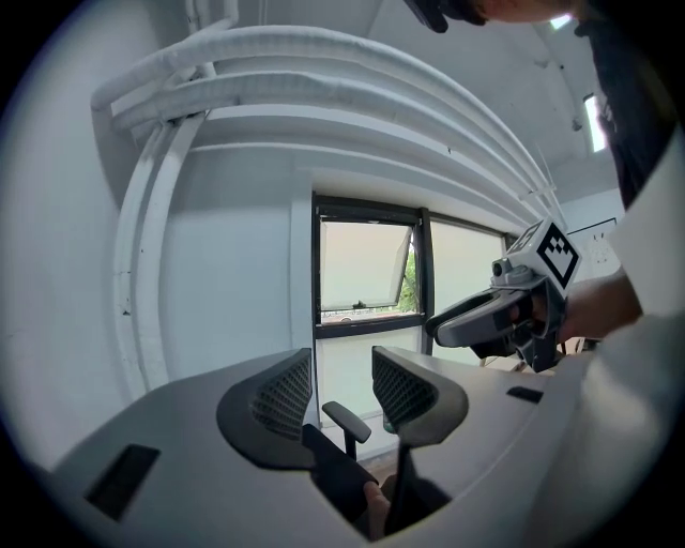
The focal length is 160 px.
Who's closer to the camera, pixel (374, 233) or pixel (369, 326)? Of pixel (374, 233) and pixel (369, 326), the lower depth value goes to pixel (369, 326).
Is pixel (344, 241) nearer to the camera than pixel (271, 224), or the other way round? Comparing pixel (271, 224) and pixel (344, 241), the smaller distance from the camera belongs to pixel (271, 224).
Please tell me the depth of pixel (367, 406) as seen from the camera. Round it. Pixel (367, 406) lies at roughly 111 centimetres from the camera.
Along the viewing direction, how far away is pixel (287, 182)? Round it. The distance between the lens and pixel (287, 182) is 72 centimetres.
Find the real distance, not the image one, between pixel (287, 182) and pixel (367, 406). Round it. The straight-line distance between pixel (287, 182) and pixel (367, 406) is 168 centimetres.
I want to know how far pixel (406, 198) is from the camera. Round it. Pixel (406, 198) appears at a camera distance of 108 centimetres.
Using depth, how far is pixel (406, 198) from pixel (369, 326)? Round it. The distance separating pixel (406, 198) and pixel (369, 326) is roughly 96 centimetres.
